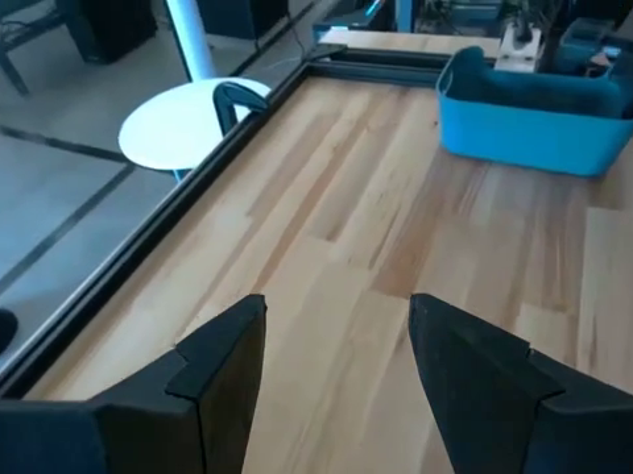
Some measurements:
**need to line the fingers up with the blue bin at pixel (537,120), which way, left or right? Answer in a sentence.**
Pretty sure it's right.

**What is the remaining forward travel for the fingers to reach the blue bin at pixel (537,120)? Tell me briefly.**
Looks like 34.3 cm.

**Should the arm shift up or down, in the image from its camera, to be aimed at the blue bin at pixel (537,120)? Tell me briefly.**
Should be up.

